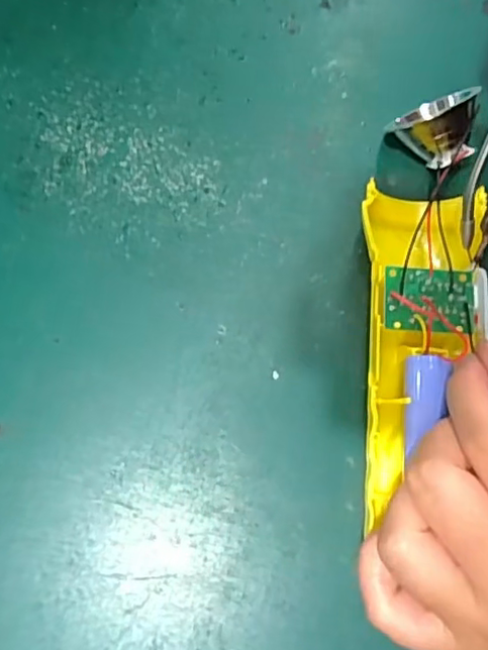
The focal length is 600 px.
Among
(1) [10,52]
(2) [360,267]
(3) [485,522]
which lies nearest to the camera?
(3) [485,522]

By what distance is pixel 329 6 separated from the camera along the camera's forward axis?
11.91 inches

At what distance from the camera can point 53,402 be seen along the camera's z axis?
261mm

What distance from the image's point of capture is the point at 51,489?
25.3cm

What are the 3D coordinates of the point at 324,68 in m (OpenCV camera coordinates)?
(0.041, -0.131, 0.294)

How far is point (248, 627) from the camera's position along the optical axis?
0.239m

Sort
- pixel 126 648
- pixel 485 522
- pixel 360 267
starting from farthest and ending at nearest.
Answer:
1. pixel 360 267
2. pixel 126 648
3. pixel 485 522

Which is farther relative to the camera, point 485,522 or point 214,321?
point 214,321

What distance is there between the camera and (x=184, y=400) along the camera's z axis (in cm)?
26.0

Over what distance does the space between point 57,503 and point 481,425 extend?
0.166m

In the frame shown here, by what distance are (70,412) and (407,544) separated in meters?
0.145

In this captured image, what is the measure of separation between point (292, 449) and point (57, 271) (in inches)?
5.15

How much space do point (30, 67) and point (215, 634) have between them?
0.274 metres

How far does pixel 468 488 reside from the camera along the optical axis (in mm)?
188

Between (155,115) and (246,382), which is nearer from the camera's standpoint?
(246,382)

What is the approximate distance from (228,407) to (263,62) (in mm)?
173

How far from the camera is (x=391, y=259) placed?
273 mm

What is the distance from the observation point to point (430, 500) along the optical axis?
0.187 m

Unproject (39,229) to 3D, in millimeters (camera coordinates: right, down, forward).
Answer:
(-95, -46, 278)

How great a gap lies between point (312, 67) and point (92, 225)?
0.136 m

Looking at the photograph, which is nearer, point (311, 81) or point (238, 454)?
point (238, 454)

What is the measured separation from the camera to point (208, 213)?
0.279 metres

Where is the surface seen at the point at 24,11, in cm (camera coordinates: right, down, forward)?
(-11.7, -16.7, 30.5)
